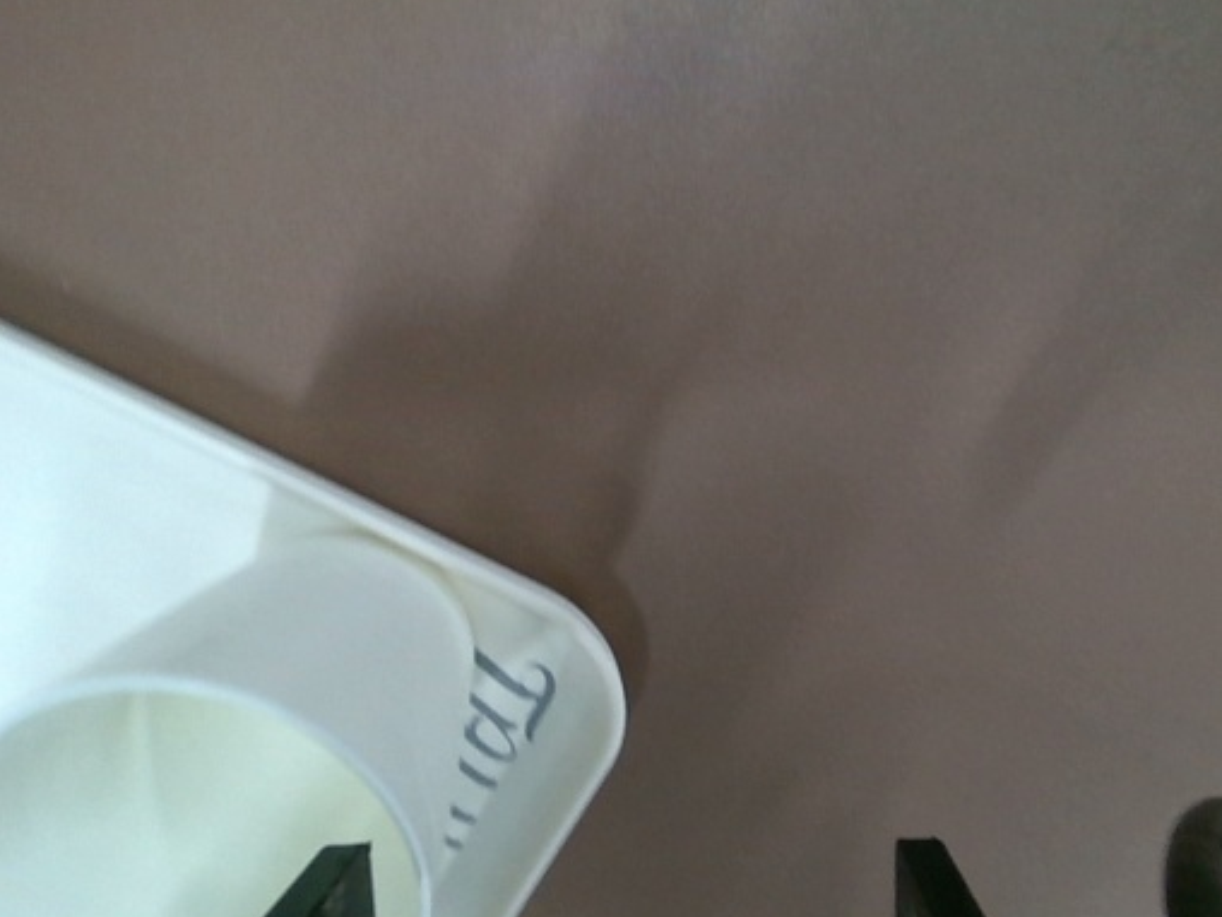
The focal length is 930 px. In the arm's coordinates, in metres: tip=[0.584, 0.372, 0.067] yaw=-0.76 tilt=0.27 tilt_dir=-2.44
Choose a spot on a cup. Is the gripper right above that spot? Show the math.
Cup: pixel (143, 807)
Going straight down, the gripper lands at: (656, 654)
Gap right in the picture ≈ -0.097 m
Gap up in the picture ≈ -0.001 m
Picture right, in the arm's axes = (cos(yaw), sin(yaw)) = (cos(-0.76), sin(-0.76)) = (0.725, -0.689)
Picture up, in the arm's axes = (-sin(yaw), cos(yaw)) = (0.689, 0.725)
Move = gap right × picture right + gap up × picture up = -0.097 × (0.725, -0.689) + (-0.001) × (0.689, 0.725) = (-0.071, 0.066) m
New position = tip + move = (0.584, 0.372) + (-0.071, 0.066) = (0.513, 0.438) m
Length of the move = √((-0.071)² + 0.066²) = 0.097 m
Lined up (within 0.02 m)? 0.097 ≥ 0.02, so no
